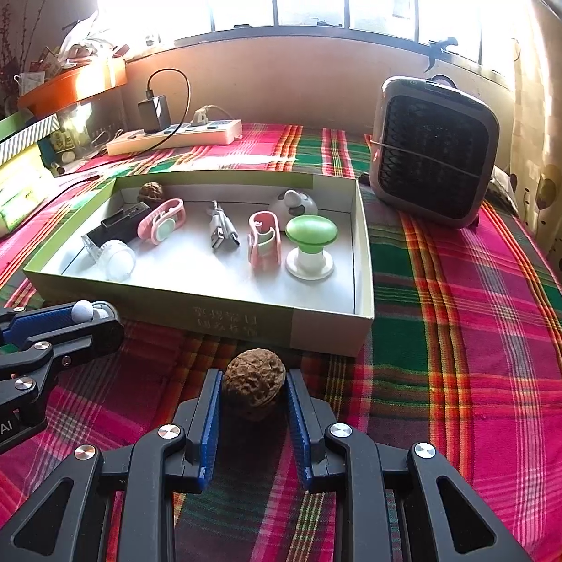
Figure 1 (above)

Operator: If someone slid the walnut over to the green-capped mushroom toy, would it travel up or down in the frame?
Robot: Up
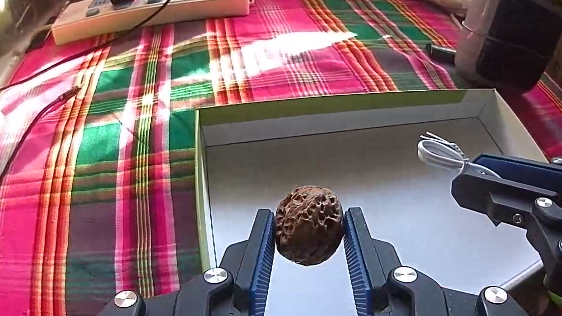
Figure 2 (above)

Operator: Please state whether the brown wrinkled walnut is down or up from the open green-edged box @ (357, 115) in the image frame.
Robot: Down
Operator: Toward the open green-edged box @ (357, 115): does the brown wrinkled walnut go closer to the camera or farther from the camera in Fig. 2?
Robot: Farther
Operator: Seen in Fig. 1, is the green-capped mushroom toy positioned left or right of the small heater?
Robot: Left
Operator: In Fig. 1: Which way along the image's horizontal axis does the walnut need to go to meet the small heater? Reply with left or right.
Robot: Right
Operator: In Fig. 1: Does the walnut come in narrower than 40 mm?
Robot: Yes
